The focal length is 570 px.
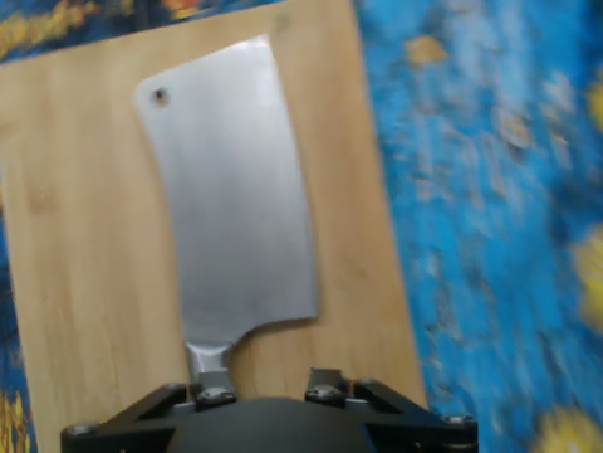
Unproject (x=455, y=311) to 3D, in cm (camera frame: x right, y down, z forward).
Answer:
(9.3, 5.1, 34.7)

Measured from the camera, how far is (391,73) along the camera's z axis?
35.6 cm

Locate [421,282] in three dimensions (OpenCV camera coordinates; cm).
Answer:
(7.3, 3.4, 34.9)

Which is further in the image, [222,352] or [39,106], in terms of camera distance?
[39,106]

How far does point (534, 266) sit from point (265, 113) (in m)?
0.185

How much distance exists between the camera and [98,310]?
13.49 inches

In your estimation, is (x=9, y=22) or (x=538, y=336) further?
(x=9, y=22)

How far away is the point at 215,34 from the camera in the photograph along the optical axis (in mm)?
350

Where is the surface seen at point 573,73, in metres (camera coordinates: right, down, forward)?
(0.164, -0.092, 0.349)

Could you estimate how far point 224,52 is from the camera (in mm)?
347

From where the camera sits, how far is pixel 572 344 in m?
0.342

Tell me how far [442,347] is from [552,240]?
9.1 centimetres

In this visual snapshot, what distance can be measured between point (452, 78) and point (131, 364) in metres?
0.262

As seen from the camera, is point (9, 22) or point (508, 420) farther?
point (9, 22)

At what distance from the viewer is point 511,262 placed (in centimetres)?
34.6

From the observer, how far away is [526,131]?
34.9cm

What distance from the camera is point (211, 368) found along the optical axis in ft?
1.070

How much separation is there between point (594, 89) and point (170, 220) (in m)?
0.268

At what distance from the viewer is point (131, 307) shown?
1.121 feet

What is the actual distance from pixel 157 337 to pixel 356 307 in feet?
0.395

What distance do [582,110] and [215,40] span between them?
0.742 ft
